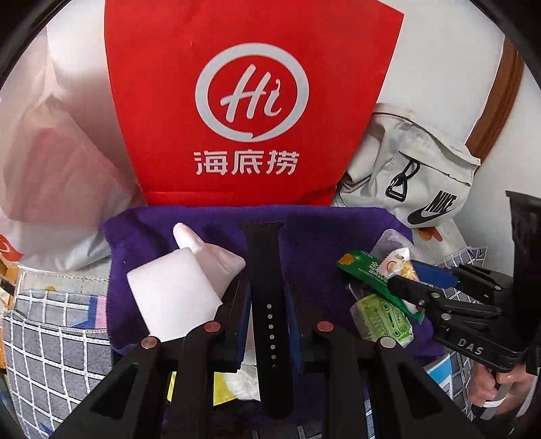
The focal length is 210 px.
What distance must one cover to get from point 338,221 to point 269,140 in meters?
0.135

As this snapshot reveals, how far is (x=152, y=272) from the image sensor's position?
0.117 meters

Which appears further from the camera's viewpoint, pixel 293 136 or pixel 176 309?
pixel 293 136

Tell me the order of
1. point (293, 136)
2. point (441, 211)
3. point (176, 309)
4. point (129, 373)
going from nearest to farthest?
point (129, 373), point (176, 309), point (293, 136), point (441, 211)

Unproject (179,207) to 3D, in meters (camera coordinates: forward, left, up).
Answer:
(0.207, 0.094, 0.029)

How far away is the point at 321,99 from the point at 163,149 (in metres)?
0.139

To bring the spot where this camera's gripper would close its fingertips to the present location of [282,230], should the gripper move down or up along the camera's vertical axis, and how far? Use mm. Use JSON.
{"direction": "up", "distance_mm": 40}

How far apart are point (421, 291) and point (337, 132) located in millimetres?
155

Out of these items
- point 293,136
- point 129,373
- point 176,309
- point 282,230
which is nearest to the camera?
point 129,373

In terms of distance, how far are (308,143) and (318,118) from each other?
0.028 meters

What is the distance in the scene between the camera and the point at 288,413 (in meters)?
0.084

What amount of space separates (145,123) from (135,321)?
165 mm

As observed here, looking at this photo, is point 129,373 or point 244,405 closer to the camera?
point 129,373

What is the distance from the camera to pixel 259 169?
0.191 m

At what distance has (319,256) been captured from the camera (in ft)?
0.777

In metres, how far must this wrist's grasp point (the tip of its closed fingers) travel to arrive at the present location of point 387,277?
0.110

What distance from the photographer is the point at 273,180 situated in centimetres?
20.4

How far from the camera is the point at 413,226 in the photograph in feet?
0.942

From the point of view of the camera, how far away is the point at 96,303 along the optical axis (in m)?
0.160

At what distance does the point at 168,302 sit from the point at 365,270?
19.7 centimetres

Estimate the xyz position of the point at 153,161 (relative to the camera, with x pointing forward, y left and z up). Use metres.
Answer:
(0.163, 0.105, 0.067)

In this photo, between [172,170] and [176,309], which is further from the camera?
[172,170]

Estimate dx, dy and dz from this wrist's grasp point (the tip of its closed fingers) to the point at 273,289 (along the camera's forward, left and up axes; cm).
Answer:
(-0.7, -0.4, 0.1)

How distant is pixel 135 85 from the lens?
9.9 centimetres

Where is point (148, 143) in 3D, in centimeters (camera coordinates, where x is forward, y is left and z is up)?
(14.5, 10.2, 7.8)

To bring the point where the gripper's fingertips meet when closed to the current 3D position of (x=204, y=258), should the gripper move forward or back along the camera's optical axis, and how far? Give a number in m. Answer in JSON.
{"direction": "forward", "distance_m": 0.026}

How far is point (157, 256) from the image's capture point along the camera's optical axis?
18.9 cm
